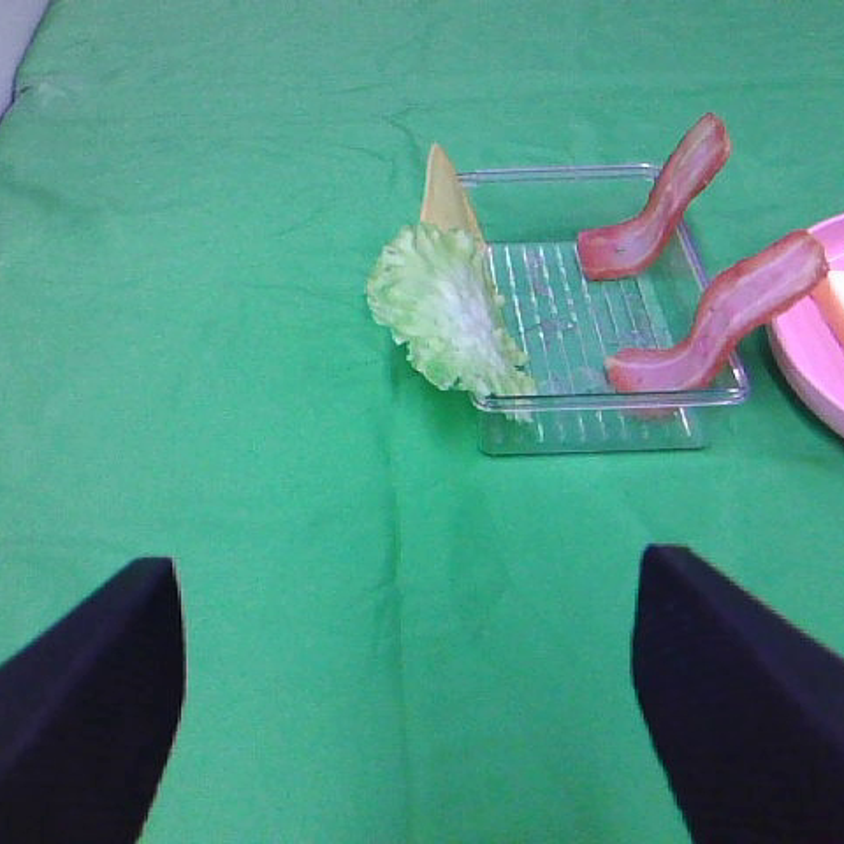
Input: Is the robot's tool lined up with the lettuce @ column 447, row 312, allowing 3.4cm of error?
Output: no
Input: left or right of the jaws: the plate @ column 830, row 380
Output: right
Input: the depth at the plate @ column 830, row 380 (cm)?
Output: 47.5cm
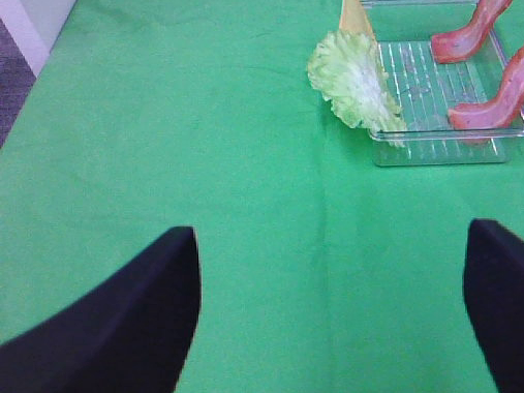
Input: Is the robot's tool lined up with the lettuce @ column 353, row 84, allowing 3cm of error?
Output: no
Input: the depth at the lettuce @ column 353, row 84 (cm)?
Output: 43.4cm
